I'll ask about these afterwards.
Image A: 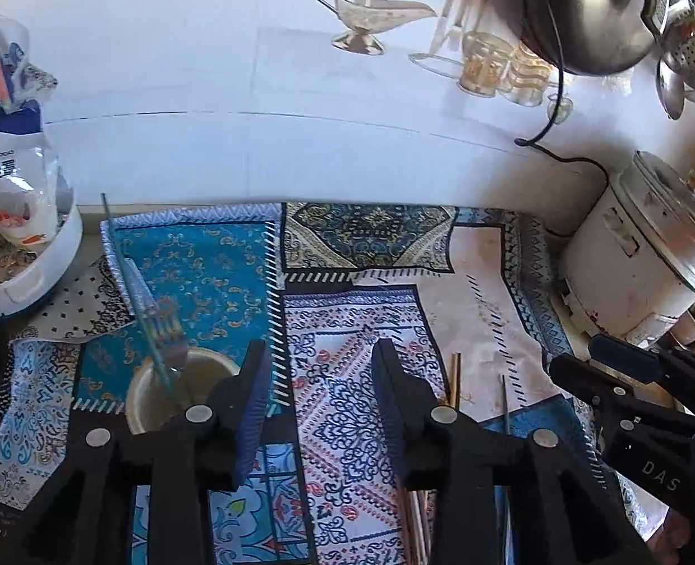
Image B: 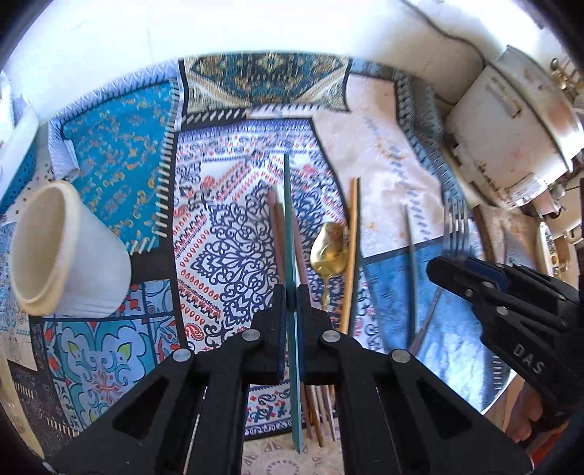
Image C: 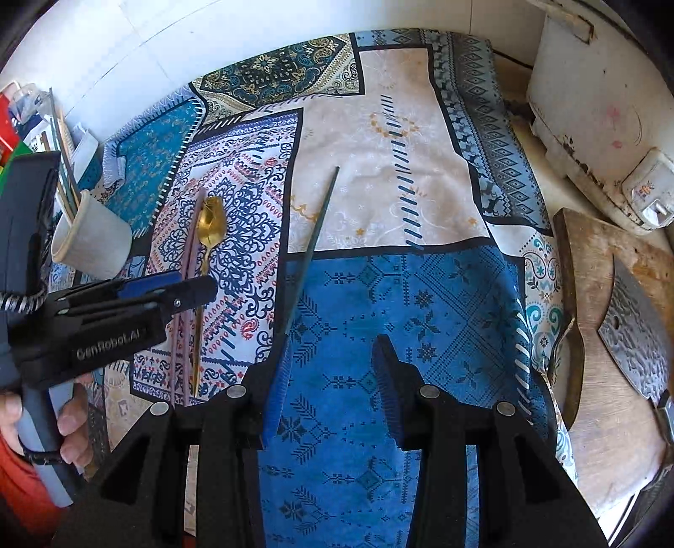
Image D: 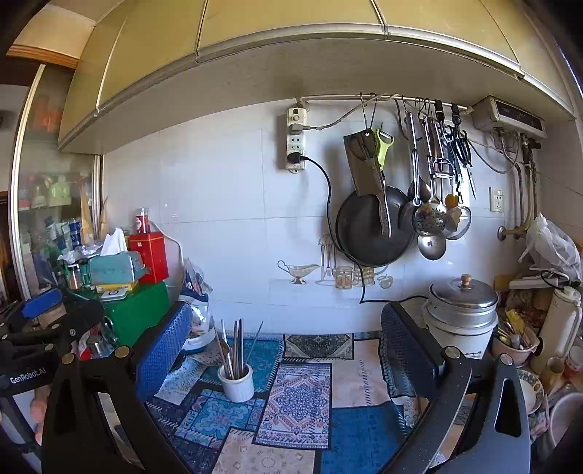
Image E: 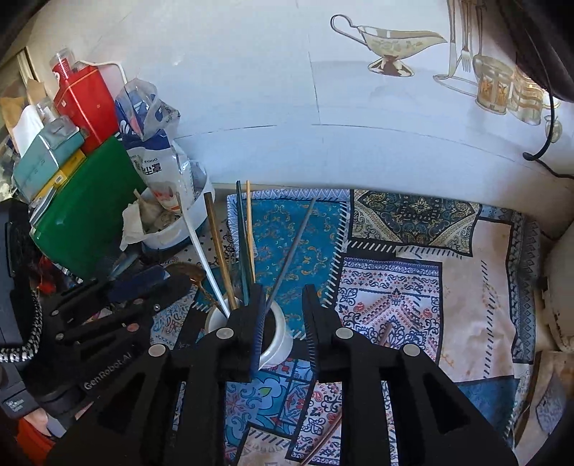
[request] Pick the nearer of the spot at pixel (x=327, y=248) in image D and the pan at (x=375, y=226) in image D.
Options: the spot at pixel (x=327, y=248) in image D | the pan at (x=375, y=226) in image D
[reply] the pan at (x=375, y=226) in image D
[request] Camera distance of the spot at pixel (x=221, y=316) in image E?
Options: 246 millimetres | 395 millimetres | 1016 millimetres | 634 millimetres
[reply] 246 millimetres
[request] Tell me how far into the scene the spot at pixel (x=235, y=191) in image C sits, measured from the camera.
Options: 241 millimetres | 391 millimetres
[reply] 241 millimetres
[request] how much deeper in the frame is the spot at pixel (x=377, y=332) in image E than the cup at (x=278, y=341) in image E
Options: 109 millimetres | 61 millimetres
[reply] 61 millimetres
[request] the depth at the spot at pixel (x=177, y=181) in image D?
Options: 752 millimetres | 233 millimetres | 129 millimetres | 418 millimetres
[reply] 752 millimetres
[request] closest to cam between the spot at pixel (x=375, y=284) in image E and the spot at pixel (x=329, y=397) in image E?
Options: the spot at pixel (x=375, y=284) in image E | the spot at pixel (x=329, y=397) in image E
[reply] the spot at pixel (x=329, y=397) in image E
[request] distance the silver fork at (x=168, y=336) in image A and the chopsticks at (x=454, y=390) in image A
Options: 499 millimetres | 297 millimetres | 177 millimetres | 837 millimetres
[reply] 297 millimetres
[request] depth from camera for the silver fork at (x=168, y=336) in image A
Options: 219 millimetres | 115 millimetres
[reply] 219 millimetres
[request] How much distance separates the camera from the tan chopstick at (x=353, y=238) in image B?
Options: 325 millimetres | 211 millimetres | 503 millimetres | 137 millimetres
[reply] 211 millimetres
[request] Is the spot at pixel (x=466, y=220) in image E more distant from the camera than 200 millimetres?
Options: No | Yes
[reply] Yes
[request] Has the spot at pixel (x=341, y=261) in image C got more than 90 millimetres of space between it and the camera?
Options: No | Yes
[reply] Yes
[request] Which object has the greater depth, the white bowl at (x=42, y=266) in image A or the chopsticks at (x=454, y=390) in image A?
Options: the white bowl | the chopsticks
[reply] the chopsticks
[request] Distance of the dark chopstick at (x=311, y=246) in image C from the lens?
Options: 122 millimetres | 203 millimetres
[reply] 203 millimetres
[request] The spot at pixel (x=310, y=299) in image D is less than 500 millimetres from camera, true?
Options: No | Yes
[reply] No
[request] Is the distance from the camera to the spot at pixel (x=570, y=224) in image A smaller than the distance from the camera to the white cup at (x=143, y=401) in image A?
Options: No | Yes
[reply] No
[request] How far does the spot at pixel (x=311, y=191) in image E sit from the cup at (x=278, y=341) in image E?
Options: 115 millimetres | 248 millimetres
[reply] 248 millimetres
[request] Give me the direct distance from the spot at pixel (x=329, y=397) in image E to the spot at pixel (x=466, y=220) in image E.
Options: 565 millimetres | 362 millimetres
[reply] 362 millimetres
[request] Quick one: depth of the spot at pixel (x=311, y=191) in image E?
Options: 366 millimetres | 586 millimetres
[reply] 366 millimetres
